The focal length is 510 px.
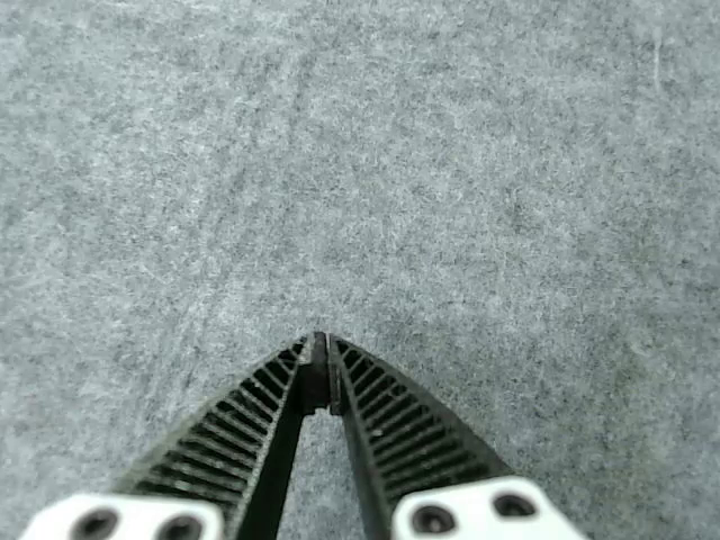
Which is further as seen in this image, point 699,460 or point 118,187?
point 118,187

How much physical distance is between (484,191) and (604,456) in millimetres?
81

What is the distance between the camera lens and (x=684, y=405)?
5.44 inches

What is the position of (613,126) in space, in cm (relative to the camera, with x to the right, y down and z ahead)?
(8.2, -4.2, 15.9)

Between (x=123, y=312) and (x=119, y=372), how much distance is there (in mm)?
18

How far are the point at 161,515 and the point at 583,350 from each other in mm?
118

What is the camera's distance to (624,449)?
13.7 cm

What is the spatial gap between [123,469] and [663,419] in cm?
15.0

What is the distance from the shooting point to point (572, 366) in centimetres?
14.3

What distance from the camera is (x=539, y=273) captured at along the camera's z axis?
150 millimetres

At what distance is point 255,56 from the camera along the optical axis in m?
0.17

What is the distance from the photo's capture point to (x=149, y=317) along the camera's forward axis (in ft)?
0.51

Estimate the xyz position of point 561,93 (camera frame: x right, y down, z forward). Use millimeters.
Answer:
(68, -54, 163)

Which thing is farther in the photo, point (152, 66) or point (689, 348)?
point (152, 66)

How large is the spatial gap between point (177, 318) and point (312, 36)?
104 mm

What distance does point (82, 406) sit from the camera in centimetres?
15.1

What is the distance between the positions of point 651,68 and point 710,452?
0.378 feet

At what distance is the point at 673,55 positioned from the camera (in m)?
0.16

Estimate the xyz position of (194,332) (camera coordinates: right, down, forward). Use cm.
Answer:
(-4.6, 2.1, 15.4)

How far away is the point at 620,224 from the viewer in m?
0.15
